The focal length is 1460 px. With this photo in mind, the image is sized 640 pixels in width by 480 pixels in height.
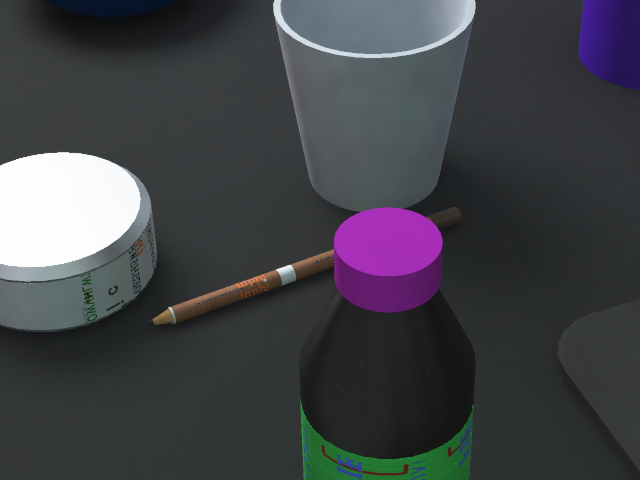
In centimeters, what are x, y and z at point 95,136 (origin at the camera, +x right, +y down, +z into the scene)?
(-10.8, -5.0, 70.3)

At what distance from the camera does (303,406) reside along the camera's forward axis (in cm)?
43.3

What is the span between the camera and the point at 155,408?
56.0 centimetres

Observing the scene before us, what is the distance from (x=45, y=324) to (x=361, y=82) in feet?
0.529

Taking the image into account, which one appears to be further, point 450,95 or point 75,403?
point 450,95

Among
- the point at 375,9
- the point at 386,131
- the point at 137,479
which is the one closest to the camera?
the point at 137,479

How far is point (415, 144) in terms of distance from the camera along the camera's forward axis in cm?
62.6

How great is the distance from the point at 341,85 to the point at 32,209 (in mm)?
137

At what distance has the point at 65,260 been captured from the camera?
0.576 metres

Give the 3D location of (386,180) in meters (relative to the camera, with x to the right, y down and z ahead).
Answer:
(0.029, -0.026, 0.637)

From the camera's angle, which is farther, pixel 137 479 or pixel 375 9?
pixel 375 9

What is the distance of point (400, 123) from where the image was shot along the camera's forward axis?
0.613 metres

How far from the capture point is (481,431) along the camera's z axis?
54.7cm

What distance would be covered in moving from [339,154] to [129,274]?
106mm

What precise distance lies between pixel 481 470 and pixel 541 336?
7.7cm

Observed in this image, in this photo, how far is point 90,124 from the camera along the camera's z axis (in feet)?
2.331

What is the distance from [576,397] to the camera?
0.556 meters

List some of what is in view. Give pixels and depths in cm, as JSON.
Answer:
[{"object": "pen", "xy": [271, 280], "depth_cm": 60.8}, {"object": "bottle", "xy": [387, 360], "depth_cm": 40.6}]
